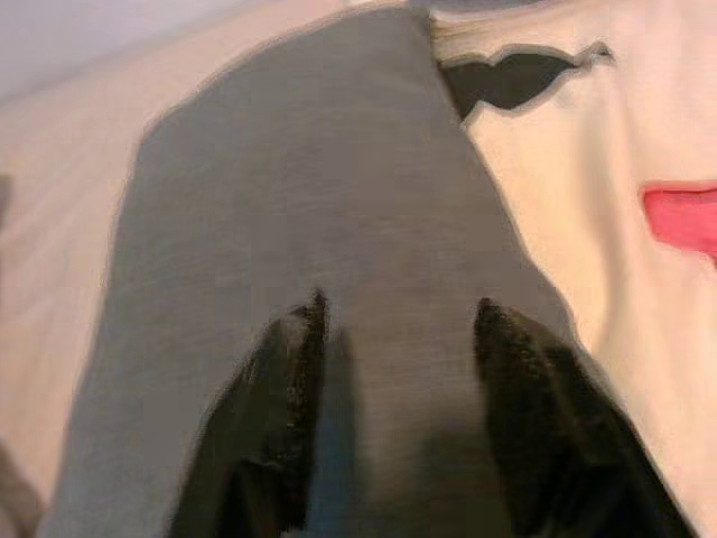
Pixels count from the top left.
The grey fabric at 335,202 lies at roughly 7.3 in from the camera.
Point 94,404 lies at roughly 7.2 in from the camera.
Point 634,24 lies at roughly 12.3 in from the camera.
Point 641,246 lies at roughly 8.2 in from the camera.
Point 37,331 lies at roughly 13.6 in from the camera.
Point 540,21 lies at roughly 13.6 in from the camera.
